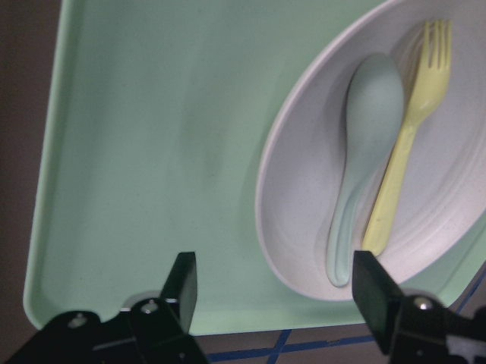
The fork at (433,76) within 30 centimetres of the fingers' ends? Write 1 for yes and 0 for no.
1
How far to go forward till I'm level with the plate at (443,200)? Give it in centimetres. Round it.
approx. 12 centimetres
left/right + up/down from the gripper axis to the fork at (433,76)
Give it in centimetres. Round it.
right by 9 centimetres, up by 9 centimetres
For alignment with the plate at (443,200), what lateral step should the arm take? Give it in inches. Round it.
right by 5 inches
